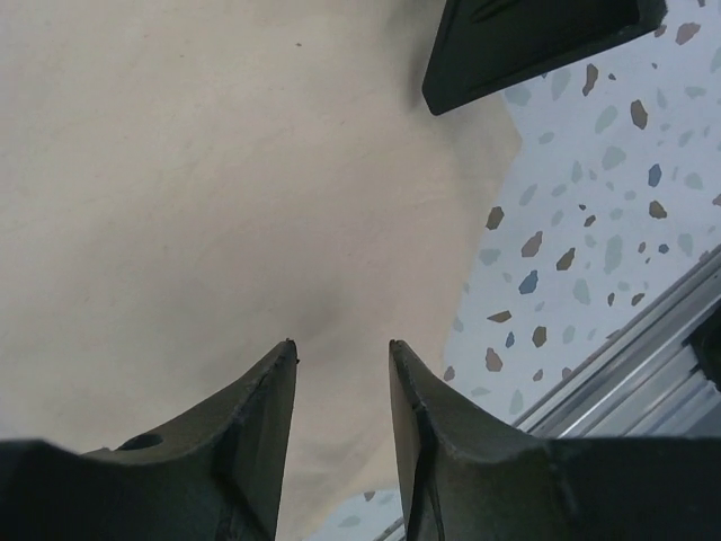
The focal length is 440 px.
1. Now find how far pixel 626,67 is from pixel 106,98.
a: 102.1 cm b: 45.6 cm c: 68.3 cm d: 30.5 cm
d
2. What is the true 3D distance from pixel 667,312 to pixel 327,162?
a: 9.3 cm b: 57.1 cm c: 17.0 cm d: 31.1 cm
d
3. distance camera pixel 667,312
a: 49.4 cm b: 34.5 cm
b
4. Estimate the camera's range to pixel 366,92.
a: 65.6 cm b: 124.3 cm c: 18.3 cm d: 34.6 cm
c
5. what depth is pixel 598,361 at
a: 33.7 cm b: 71.3 cm
a
6. For this image, determine the depth of pixel 327,162.
a: 18.4 cm b: 8.1 cm c: 12.2 cm
a
